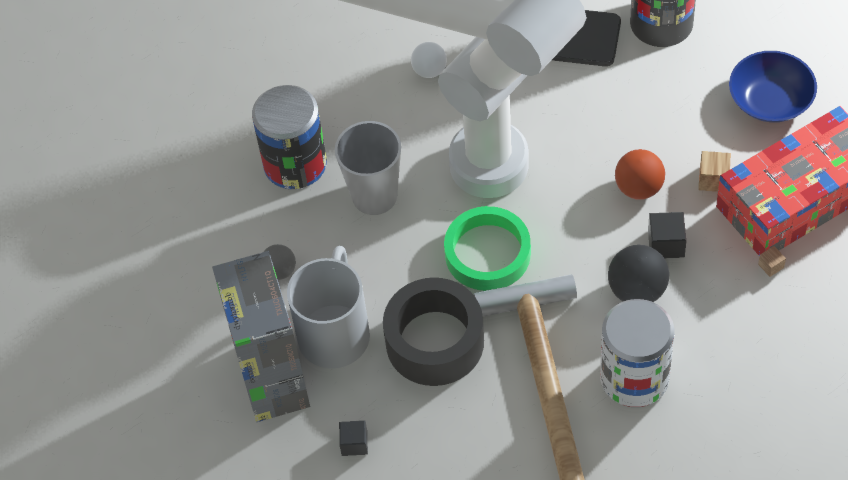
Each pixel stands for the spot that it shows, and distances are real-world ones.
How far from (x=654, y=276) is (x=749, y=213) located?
13.3 cm

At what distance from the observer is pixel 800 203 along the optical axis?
2124 millimetres

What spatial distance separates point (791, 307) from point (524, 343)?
0.294 m

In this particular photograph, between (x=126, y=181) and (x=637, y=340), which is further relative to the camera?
(x=126, y=181)

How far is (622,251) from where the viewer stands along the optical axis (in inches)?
83.26

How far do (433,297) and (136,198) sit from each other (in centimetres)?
38.2

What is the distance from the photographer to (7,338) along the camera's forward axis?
216.6 cm

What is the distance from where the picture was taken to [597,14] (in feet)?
7.703

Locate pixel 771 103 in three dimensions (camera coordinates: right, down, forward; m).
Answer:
(0.404, -0.159, 2.270)

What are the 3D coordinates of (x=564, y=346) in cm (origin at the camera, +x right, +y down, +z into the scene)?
(15.3, 11.6, 212.1)

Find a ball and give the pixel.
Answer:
(638,274)

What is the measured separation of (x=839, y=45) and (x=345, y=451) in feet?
2.546

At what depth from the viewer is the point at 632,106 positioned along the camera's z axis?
7.493ft

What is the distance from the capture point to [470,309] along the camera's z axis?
2097mm

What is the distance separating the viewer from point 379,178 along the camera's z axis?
7.043 ft

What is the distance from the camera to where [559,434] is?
2.038 metres
